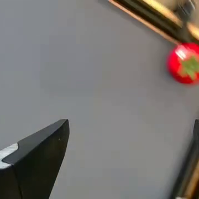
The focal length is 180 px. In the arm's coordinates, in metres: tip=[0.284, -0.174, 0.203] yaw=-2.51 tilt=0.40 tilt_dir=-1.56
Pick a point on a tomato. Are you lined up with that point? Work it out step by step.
Tomato: pixel (188, 64)
Spot straight below the gripper: (96, 106)
Offset right in the picture ≈ 0.153 m
Offset up in the picture ≈ 0.074 m
Picture right, in the arm's axes = (cos(yaw), sin(yaw)) = (cos(-2.51), sin(-2.51)) = (-0.807, -0.590)
Picture up, in the arm's axes = (-sin(yaw), cos(yaw)) = (0.590, -0.807)
Move = offset right · picture right + offset up · picture up = 0.153 · (-0.807, -0.590) + 0.074 · (0.590, -0.807) = (-0.080, -0.150) m
Goal = tip + move = (0.284, -0.174) + (-0.080, -0.150) = (0.204, -0.324) m
Distance to move = √((-0.080)² + (-0.150)²) = 0.170 m
Lined up (within 0.02 m)? 0.170 ≥ 0.02, so no
